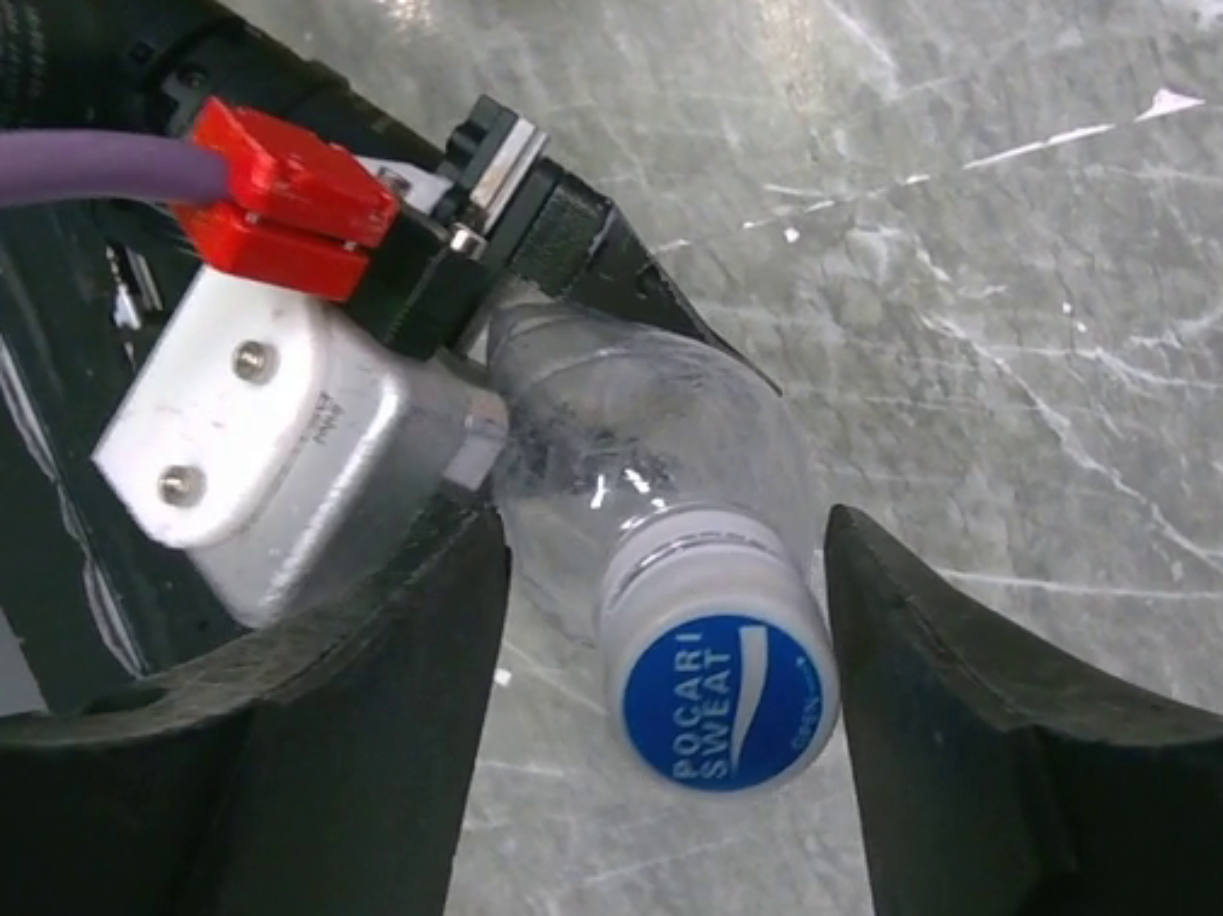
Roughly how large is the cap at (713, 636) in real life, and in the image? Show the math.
True span ≈ 3.8 cm
Edge pixels: (691, 507), (740, 791)
Apparent span = √((740 − 691)² + (791 − 507)²) = 288 px
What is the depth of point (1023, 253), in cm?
40.1
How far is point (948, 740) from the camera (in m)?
0.075
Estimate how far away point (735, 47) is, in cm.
38.9
